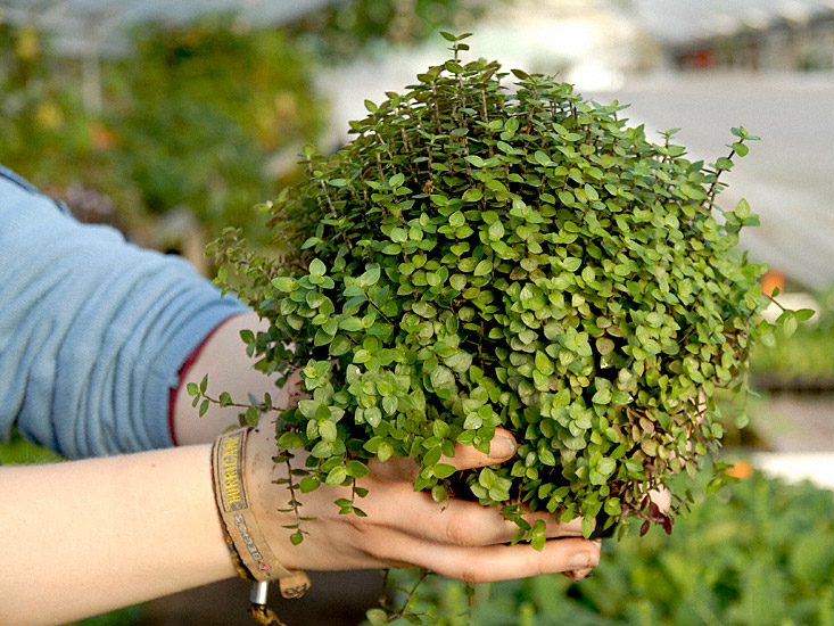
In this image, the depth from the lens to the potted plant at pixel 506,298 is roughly 0.505 m.
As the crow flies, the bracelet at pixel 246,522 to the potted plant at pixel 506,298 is 0.166 m.
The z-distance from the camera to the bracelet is 0.556 m.
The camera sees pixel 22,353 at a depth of 0.680 m.
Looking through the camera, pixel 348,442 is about 0.503 m away.
